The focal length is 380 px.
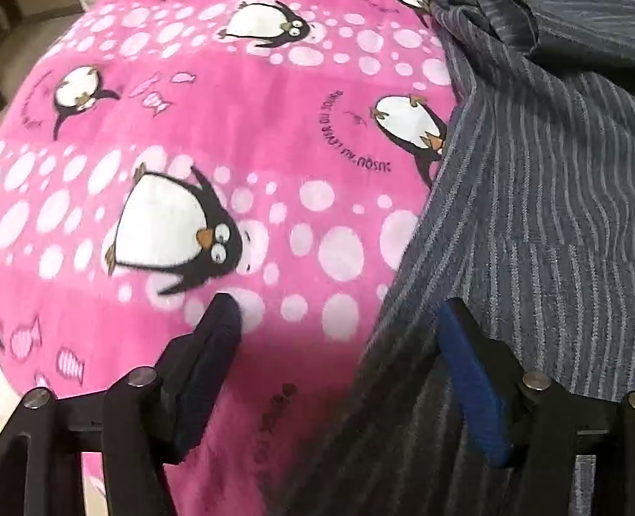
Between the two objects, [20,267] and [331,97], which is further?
[331,97]

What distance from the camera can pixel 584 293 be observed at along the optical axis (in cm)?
11.6

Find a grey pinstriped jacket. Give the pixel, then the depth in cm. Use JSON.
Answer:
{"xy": [621, 211], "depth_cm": 13.2}

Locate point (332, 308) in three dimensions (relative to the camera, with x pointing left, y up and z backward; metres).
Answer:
(-0.005, -0.017, -0.128)

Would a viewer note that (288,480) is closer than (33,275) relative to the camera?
Yes

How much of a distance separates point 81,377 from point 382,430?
102 millimetres

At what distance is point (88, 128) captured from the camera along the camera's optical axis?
0.524 feet

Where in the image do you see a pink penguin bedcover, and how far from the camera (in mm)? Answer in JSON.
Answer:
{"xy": [217, 117], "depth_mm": 158}

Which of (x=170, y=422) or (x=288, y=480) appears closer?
(x=170, y=422)

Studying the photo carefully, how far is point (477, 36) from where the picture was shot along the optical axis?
171mm

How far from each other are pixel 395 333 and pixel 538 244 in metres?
0.067

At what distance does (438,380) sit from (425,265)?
39 millimetres

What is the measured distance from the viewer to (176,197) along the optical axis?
5.45 inches

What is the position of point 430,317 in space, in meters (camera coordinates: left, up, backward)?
(-0.036, -0.019, -0.118)

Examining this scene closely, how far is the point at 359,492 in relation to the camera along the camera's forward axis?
0.096 m

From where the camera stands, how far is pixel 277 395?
0.371ft

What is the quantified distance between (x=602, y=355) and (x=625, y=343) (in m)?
0.012

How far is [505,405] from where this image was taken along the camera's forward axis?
0.068 meters

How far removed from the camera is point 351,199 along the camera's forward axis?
0.481 feet
